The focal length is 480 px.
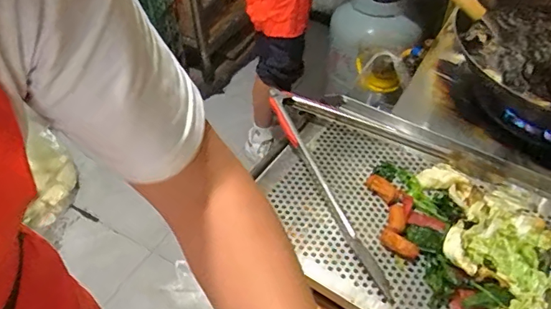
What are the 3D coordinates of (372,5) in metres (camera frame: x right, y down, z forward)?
(0.300, -0.460, 1.475)

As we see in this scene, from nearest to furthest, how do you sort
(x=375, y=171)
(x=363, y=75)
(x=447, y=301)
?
(x=447, y=301) → (x=375, y=171) → (x=363, y=75)

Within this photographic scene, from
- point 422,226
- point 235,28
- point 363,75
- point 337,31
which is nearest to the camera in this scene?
point 422,226

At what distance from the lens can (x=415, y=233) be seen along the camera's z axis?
59.3cm

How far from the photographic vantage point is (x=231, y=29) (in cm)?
222.4

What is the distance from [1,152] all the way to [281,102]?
1.627 feet

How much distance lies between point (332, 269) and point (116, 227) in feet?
3.905

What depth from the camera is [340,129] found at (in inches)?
28.65

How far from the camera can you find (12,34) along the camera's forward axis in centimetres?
21.2

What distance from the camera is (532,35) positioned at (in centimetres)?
87.8

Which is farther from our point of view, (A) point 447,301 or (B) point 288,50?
(B) point 288,50

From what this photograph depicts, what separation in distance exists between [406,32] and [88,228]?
1.203 meters

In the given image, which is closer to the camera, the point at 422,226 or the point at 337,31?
the point at 422,226

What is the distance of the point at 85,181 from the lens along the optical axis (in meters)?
1.682

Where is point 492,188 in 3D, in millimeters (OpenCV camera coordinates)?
(295, 46, 652)

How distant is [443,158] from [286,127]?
226 mm

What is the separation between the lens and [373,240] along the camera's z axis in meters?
0.596

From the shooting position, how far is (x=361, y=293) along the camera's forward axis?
55.8 cm

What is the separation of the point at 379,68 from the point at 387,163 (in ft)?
2.339

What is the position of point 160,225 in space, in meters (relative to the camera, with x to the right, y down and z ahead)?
(-0.379, 0.237, 1.562)

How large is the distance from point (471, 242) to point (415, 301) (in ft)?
0.331

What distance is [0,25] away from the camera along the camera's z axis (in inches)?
8.07

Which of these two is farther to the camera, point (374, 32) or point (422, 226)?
point (374, 32)
